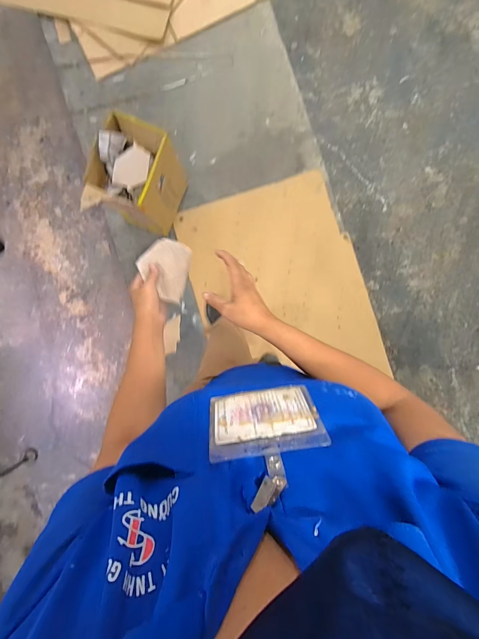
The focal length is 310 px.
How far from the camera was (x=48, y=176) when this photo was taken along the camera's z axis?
1.958 metres

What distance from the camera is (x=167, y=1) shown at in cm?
134.2

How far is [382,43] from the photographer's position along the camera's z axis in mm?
1929

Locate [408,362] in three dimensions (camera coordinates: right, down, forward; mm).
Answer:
(1054, 269, 1907)

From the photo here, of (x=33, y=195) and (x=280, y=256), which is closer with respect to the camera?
(x=280, y=256)

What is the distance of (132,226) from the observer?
1385 mm

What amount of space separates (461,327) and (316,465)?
2.101 meters

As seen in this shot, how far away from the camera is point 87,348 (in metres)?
1.950

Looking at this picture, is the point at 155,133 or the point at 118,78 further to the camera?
the point at 118,78

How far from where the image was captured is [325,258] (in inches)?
52.87

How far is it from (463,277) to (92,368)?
94.07 inches

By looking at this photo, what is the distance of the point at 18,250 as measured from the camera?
191.6 centimetres

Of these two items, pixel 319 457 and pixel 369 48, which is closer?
pixel 319 457

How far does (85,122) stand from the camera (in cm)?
136.7

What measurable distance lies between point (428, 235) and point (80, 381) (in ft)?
7.760

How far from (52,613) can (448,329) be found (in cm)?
220.6

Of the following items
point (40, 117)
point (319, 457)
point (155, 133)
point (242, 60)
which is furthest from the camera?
point (40, 117)

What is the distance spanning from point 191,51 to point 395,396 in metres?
1.673

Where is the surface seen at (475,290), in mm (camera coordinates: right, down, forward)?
(1466, -182, 1902)

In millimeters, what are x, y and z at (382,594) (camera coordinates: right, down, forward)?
(35, 67, 75)

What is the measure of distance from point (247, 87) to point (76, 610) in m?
1.682

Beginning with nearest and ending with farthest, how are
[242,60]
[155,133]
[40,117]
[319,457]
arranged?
[319,457], [155,133], [242,60], [40,117]

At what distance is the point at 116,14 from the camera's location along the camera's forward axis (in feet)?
4.445
